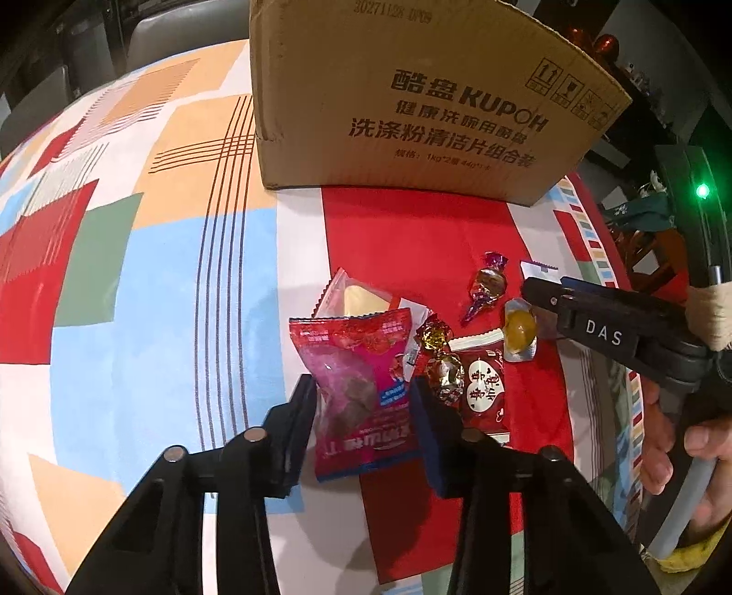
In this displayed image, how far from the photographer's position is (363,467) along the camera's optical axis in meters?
0.119

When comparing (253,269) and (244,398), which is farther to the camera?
(253,269)

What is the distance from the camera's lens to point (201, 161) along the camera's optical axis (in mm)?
174

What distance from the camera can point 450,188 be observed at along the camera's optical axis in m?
0.192

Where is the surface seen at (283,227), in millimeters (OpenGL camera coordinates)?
(-49, 52, -165)

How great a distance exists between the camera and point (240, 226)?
0.161 metres

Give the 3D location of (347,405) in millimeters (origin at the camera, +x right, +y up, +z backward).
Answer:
(-7, -41, -117)

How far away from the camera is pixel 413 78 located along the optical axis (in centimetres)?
10.0

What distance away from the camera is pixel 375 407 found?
0.119 metres

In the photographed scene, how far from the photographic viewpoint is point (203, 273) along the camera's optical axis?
0.147 metres

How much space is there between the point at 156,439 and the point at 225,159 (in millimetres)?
200

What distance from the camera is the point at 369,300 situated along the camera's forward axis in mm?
149

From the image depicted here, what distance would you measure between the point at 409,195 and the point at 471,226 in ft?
0.171

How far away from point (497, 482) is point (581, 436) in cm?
17.8

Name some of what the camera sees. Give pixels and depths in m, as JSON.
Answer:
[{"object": "white heart", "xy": [482, 389], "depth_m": 0.134}, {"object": "yellow sweet", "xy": [519, 327], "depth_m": 0.157}, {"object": "gold foil candy", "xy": [439, 361], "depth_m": 0.137}, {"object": "colourful patchwork tablecloth", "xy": [183, 297], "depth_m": 0.140}]

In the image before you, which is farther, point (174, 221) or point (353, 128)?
point (174, 221)

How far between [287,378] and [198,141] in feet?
0.708

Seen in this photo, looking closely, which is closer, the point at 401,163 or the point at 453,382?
the point at 453,382
